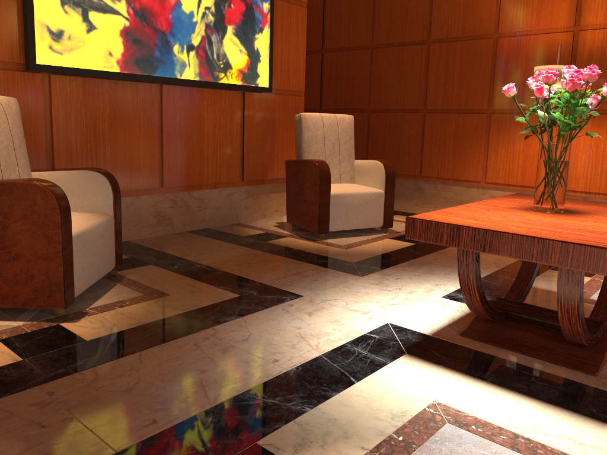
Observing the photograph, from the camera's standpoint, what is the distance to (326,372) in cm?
185

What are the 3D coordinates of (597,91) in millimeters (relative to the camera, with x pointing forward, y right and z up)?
(5056, 2827, 1107)

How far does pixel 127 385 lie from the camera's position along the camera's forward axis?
1.73 m

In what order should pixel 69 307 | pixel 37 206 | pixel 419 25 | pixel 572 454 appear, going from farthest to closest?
pixel 419 25
pixel 69 307
pixel 37 206
pixel 572 454

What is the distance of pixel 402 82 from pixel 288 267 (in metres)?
3.97

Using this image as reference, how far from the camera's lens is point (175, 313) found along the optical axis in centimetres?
239

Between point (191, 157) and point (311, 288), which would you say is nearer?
point (311, 288)

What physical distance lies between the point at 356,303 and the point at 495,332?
67cm

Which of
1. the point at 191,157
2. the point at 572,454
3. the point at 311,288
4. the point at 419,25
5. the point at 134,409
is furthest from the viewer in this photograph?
the point at 419,25

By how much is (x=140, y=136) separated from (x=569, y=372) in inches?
118

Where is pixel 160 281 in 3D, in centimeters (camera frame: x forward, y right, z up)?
(286, -78, -41)

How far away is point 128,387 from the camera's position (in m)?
1.71

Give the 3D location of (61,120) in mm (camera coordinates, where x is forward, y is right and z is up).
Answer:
(3293, -1514, 539)

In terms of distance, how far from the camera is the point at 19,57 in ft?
10.1

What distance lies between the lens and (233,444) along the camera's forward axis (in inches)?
56.1

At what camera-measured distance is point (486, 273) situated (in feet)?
10.5

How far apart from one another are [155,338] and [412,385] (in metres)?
1.02

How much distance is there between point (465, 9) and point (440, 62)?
0.61 metres

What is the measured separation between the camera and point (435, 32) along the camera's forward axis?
6094mm

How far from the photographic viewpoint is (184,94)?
3946 mm

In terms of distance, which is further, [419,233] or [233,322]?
[233,322]

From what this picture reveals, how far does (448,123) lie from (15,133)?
470 centimetres

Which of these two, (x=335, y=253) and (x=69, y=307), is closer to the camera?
(x=69, y=307)
